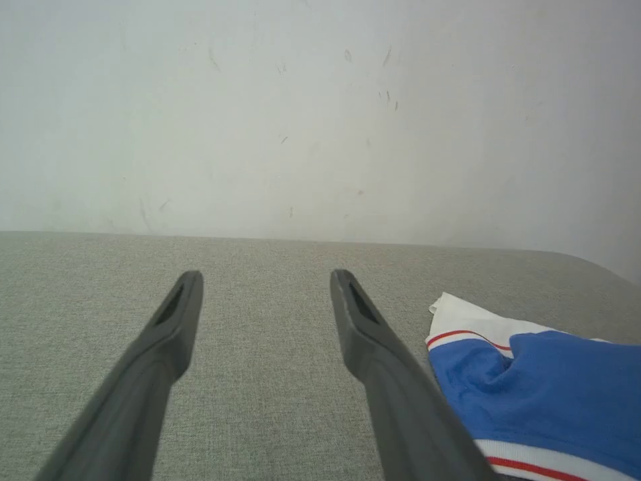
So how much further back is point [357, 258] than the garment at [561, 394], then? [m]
Just about 0.228 m.

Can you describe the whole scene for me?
Two dark gripper fingers reach in from the bottom over a grey, fabric-like surface. A crumpled blue cloth item with white and red trim lies on the right, partly out of frame. Behind it all is a pale wall.

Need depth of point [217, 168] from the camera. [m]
The depth is 0.540 m.

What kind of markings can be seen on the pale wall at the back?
The wall has a scattering of small scuffs and scratch-like marks.

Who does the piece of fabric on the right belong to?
I can't tell who owns it from the photo.

